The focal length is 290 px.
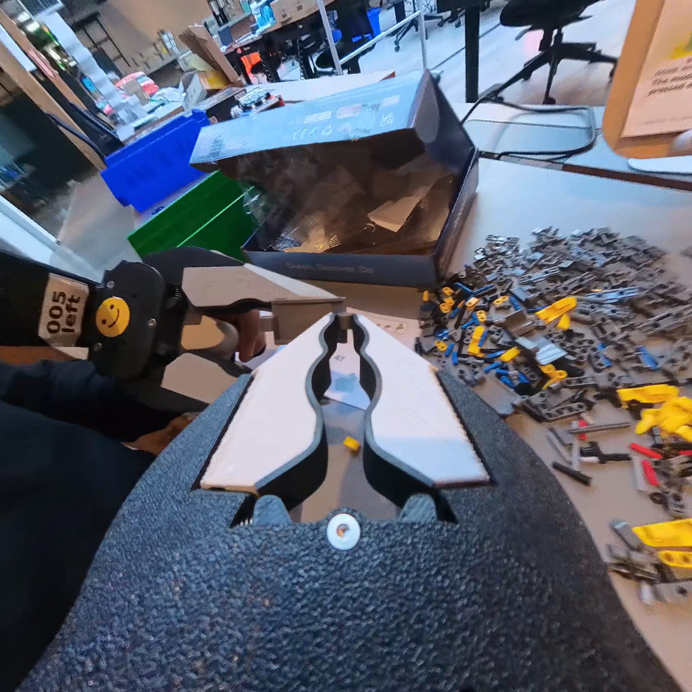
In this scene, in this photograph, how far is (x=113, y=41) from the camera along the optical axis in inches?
175.80

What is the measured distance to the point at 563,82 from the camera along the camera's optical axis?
1.87 metres

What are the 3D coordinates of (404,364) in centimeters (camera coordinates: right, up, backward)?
(2.0, -0.6, -10.1)

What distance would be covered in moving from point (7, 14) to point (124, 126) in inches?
126.71

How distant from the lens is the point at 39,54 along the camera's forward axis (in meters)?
3.67

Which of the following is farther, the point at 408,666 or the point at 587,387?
the point at 587,387

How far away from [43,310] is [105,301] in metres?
0.03

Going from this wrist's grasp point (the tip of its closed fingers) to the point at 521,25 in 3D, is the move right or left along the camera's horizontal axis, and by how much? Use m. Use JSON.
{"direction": "right", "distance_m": 0.999}

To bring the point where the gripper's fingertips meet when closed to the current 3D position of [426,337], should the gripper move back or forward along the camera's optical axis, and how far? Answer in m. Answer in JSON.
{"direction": "forward", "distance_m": 0.179}

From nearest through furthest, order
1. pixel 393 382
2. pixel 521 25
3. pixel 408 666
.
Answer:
pixel 408 666
pixel 393 382
pixel 521 25

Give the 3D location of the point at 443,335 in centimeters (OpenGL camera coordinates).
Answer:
(10.8, 1.2, -32.0)

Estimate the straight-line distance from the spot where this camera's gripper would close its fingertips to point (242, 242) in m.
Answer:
0.46

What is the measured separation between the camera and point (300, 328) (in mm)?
159

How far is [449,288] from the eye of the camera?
359 mm

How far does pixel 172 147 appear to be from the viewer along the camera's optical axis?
2.256 ft

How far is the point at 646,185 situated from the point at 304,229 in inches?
17.41

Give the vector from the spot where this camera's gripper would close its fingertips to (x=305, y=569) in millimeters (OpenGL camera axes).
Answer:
(-6, -50, 106)

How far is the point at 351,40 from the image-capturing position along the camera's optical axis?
2.65 metres

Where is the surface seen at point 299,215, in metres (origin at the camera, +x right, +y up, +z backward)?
(-0.071, 0.201, -0.447)

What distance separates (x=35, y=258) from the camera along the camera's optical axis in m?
3.41

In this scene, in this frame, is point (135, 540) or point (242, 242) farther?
point (242, 242)

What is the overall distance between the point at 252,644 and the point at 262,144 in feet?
1.28

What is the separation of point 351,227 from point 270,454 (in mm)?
380

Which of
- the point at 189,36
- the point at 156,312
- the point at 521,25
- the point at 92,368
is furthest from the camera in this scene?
the point at 521,25

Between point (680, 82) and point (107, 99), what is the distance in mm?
4317

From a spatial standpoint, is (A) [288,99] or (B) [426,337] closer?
(B) [426,337]

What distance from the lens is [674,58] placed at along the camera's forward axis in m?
0.27
